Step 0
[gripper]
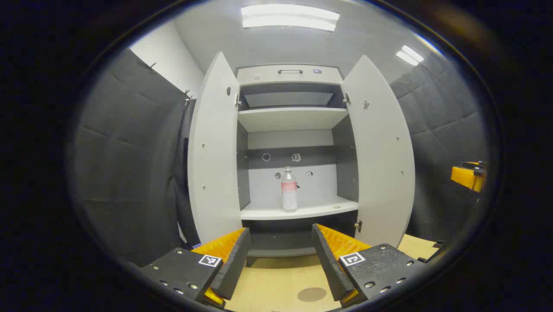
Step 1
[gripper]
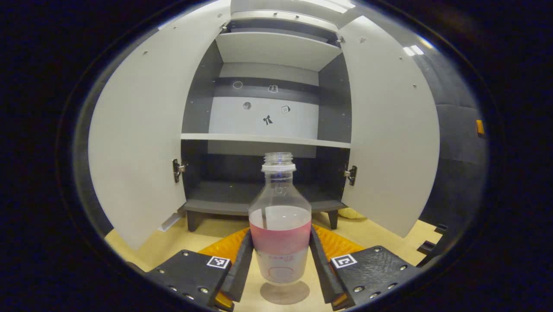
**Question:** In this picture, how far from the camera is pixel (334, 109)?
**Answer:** 49.1cm

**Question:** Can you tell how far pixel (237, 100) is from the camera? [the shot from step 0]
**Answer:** 56.5cm

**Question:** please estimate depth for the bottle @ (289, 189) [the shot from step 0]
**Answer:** 53.3cm

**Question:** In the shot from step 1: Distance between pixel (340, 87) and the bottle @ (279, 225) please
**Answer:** 54.6cm

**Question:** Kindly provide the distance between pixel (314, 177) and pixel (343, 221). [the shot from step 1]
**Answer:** 27.5cm

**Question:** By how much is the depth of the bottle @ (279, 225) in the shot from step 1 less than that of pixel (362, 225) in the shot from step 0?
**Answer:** 31.0cm

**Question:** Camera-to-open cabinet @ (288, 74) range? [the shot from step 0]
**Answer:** 56.7cm

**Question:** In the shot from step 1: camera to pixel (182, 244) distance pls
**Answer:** 26.0cm

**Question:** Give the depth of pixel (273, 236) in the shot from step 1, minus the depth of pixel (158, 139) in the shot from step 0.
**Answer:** -69.5cm

